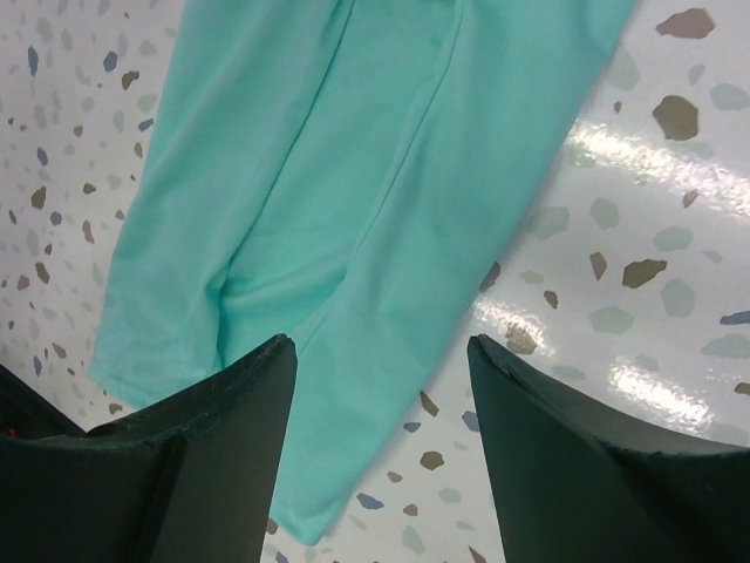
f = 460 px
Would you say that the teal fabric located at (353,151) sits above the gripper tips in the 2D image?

Yes.

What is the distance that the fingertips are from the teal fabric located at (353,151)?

About 155 mm straight-line.

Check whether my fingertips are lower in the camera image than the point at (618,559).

No.

